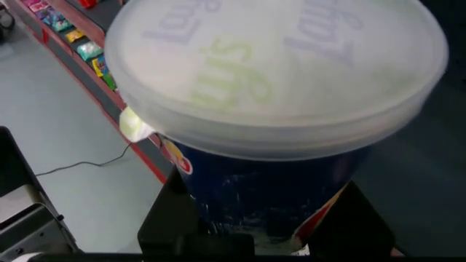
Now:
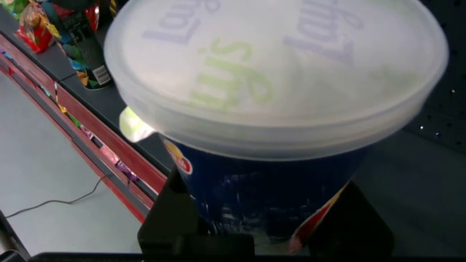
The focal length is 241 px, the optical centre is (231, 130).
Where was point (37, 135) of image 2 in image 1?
[70, 101]
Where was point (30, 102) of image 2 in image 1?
[63, 70]
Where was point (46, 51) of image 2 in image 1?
[94, 7]
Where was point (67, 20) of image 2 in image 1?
out of view
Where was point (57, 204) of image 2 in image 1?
[88, 165]
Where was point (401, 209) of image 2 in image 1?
[458, 158]
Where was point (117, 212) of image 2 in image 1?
[143, 176]
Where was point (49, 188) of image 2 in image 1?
[81, 150]
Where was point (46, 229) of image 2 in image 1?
[79, 187]
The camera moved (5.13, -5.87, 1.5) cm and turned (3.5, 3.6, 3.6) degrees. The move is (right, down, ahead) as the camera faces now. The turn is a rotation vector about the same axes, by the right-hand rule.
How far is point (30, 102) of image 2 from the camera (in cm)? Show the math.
Same point in image 1: (63, 70)
Lens distortion: small
With the camera's turn undone = (63, 70) rotated by (-3.5, -3.6, -3.6) degrees = (39, 94)
Shift in x = 39 - 30 = 9 px, too small to triangulate
Depth: about 175.2 cm
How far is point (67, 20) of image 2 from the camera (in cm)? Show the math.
Same point in image 1: out of view, so can't triangulate
Depth: about 37.7 cm
